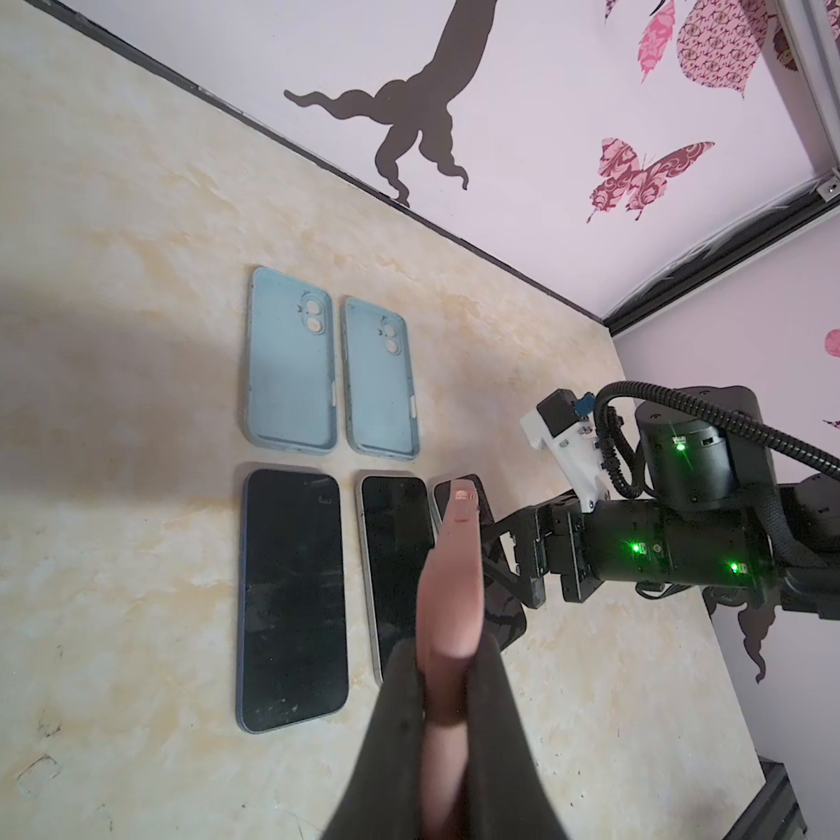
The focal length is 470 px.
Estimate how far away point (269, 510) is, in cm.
31.6
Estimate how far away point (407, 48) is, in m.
0.49
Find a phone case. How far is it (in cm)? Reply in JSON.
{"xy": [292, 319], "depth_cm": 40.3}
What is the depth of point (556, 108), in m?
0.58
